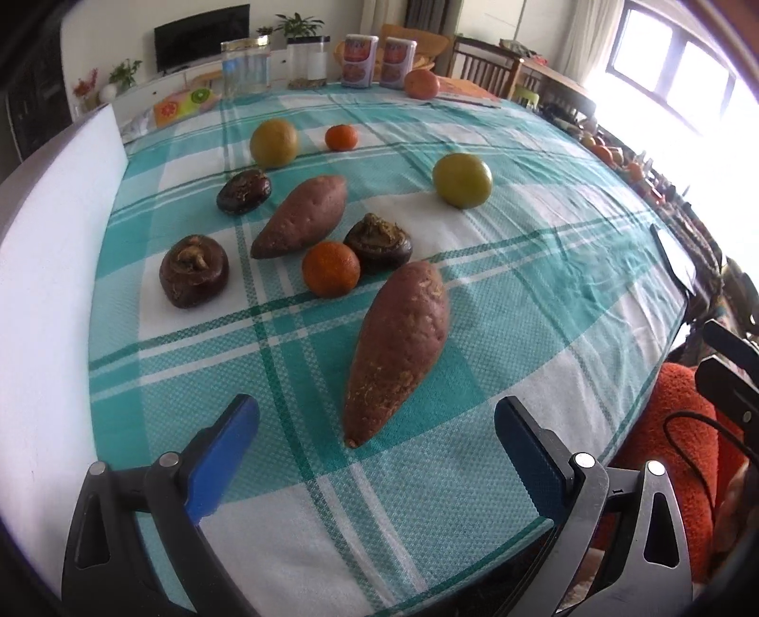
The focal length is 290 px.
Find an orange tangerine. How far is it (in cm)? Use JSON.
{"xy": [331, 268], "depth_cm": 15.3}
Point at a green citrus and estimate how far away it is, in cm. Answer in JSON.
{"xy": [463, 179], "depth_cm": 21.2}
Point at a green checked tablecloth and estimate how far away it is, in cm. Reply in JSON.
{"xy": [546, 294], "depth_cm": 19.5}
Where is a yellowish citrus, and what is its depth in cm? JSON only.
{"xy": [274, 143], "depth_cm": 21.8}
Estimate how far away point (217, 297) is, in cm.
16.0
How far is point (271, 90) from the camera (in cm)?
41.1
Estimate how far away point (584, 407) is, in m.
0.146
